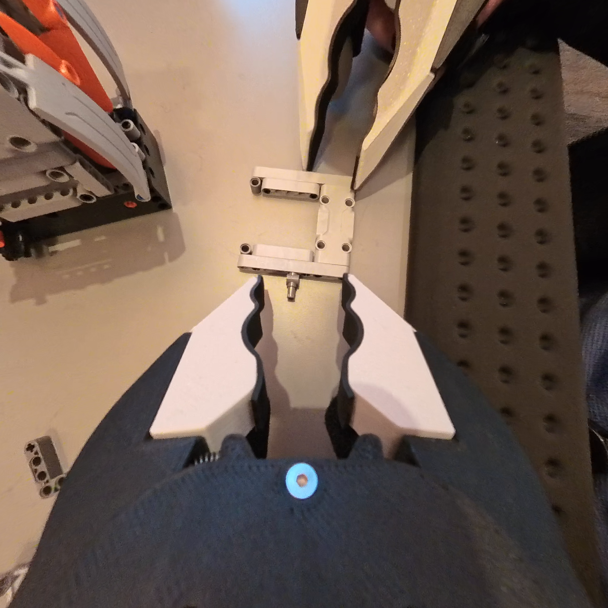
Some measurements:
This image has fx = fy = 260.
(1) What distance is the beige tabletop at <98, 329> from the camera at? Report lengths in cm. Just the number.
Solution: 15.7
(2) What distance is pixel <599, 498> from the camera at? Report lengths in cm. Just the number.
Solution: 14.8
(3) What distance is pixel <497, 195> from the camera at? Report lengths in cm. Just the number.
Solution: 16.0
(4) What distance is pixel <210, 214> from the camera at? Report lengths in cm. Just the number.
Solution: 17.4
